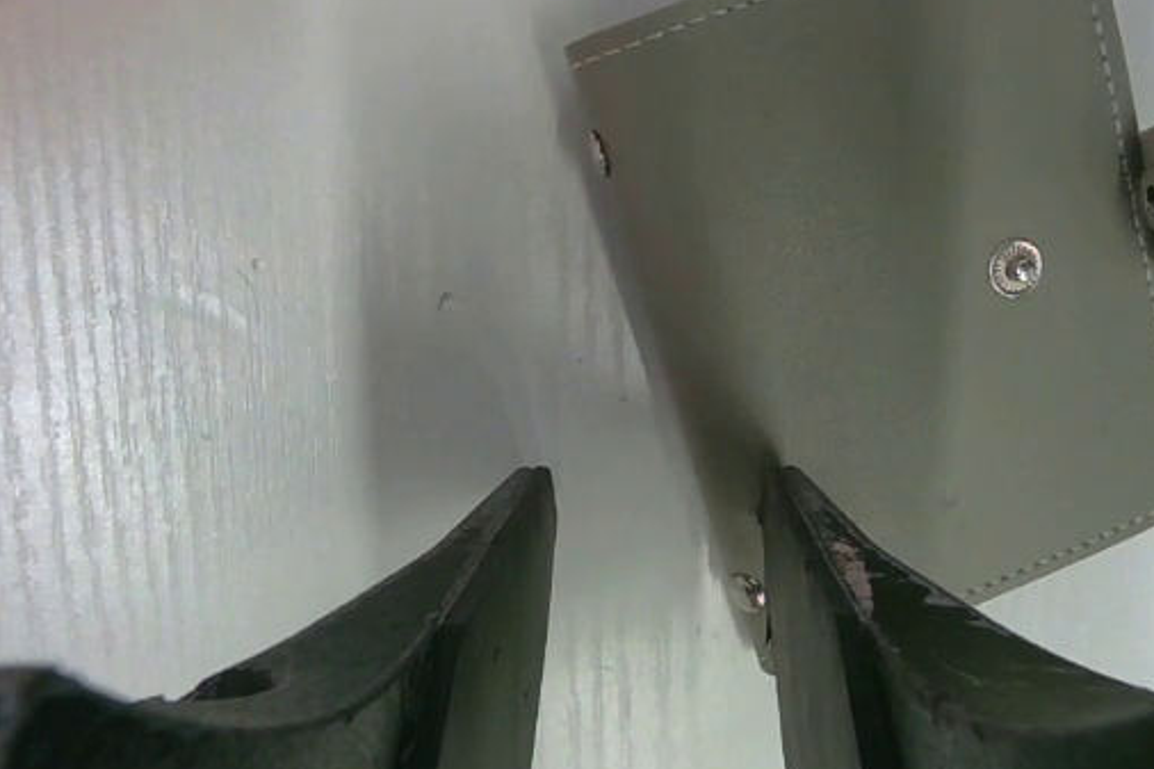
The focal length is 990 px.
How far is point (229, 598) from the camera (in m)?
0.144
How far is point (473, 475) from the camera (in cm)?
15.2
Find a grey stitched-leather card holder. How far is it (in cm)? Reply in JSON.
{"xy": [858, 115], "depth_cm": 15.1}
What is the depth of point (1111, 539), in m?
0.171
